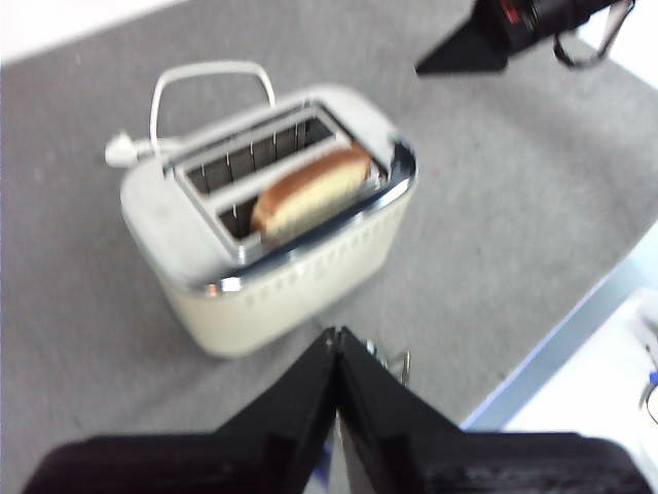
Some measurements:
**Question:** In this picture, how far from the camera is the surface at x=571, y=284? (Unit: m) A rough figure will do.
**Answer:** About 0.59 m

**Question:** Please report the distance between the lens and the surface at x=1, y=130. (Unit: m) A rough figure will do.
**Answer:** About 0.61 m

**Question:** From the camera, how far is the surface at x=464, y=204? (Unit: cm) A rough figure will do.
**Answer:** About 64 cm

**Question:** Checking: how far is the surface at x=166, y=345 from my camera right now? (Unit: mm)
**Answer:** About 498 mm

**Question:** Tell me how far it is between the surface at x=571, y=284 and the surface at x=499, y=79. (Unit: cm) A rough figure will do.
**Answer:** About 38 cm

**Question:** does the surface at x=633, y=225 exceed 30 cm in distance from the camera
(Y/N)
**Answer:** Y

